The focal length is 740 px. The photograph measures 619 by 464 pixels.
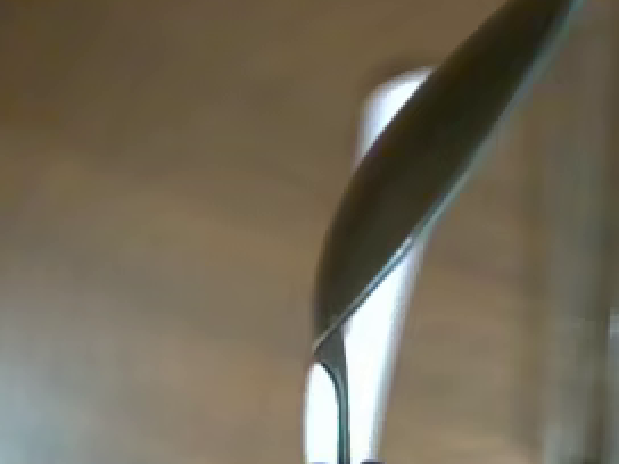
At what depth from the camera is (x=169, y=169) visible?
0.27m

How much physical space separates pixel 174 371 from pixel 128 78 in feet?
0.36

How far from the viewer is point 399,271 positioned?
0.27 m

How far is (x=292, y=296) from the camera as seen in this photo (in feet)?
0.89

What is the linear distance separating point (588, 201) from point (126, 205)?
0.546 feet

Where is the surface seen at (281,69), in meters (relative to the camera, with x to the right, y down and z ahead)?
(-0.010, -0.057, 0.263)

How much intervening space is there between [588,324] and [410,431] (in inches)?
3.00

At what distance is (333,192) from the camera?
0.873ft

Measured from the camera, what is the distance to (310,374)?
27.5cm

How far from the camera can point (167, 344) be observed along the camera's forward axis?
28.0 centimetres

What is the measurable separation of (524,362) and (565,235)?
49 mm

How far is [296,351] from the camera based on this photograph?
0.28 meters

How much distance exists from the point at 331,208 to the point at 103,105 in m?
0.09

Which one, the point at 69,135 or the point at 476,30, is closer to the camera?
the point at 476,30

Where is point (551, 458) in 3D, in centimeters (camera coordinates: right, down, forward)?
(9.0, 8.4, 26.9)

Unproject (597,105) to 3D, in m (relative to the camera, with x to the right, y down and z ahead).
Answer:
(0.100, -0.044, 0.252)

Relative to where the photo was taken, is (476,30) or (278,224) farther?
(278,224)

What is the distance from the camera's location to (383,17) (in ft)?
0.84

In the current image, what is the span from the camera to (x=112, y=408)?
286mm

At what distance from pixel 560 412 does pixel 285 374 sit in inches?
4.05
